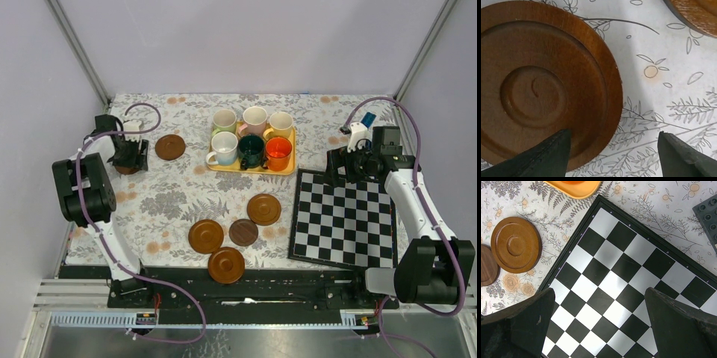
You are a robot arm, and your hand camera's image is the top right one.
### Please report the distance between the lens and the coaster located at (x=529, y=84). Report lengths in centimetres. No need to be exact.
15 cm

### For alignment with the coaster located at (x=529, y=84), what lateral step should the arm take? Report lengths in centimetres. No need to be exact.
Left 5 cm

